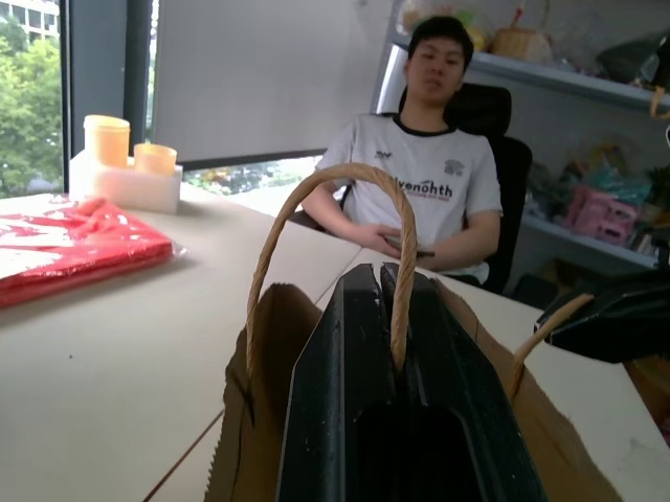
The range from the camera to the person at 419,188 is 41.2 inches.
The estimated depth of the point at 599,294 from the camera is 5.9 inches.
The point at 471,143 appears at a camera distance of 41.9 inches.
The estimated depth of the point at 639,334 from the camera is 6.1 inches.
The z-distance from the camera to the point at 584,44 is 53.7 inches.
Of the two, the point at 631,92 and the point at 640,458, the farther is the point at 631,92.
